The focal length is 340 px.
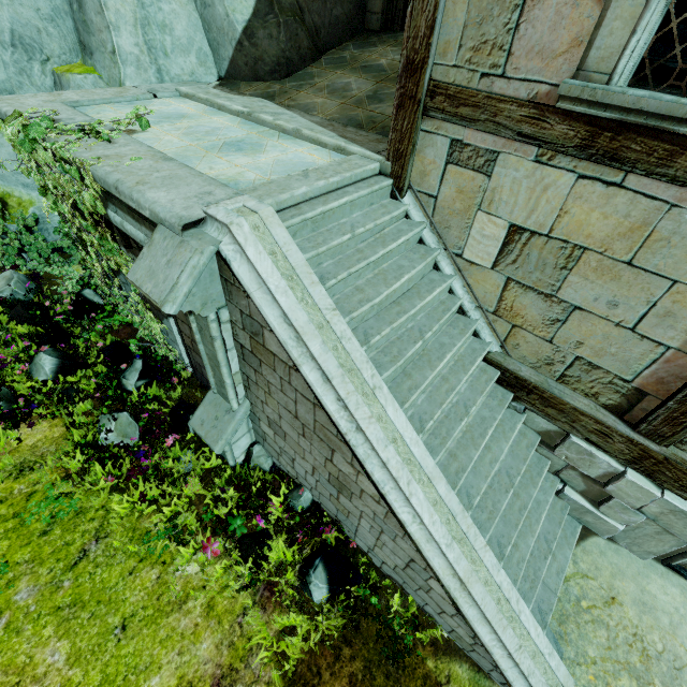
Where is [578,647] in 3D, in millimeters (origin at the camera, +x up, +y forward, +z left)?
(-3620, 4086, -2790)

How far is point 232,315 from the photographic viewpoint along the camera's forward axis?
3500 millimetres

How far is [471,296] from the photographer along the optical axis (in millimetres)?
4629

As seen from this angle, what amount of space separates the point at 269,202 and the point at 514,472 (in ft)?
14.1

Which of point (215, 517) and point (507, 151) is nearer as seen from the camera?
point (507, 151)

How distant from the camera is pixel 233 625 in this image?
13.2 feet

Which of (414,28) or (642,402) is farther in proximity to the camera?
(642,402)

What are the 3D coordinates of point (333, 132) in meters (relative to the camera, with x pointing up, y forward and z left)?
(3.07, 5.00, 0.15)

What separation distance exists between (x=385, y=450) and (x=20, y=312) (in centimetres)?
719

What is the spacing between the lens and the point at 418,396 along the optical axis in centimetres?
392

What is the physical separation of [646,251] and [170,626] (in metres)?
6.38

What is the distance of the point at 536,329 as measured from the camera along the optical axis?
4.27 m

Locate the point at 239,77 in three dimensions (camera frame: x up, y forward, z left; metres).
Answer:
(5.25, 6.79, 2.05)

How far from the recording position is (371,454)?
326cm

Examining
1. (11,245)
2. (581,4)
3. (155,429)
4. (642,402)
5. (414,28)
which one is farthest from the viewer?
(11,245)

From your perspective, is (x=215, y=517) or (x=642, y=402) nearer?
(x=642, y=402)

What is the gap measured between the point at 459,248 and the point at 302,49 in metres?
5.65

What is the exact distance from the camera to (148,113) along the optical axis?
462 centimetres

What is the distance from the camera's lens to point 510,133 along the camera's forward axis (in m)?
3.38

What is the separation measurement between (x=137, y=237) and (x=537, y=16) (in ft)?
14.7

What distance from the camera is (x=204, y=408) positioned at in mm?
4781

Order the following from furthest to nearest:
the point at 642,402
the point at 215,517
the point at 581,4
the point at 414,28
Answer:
the point at 215,517
the point at 642,402
the point at 414,28
the point at 581,4

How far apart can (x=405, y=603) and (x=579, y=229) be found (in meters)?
4.74
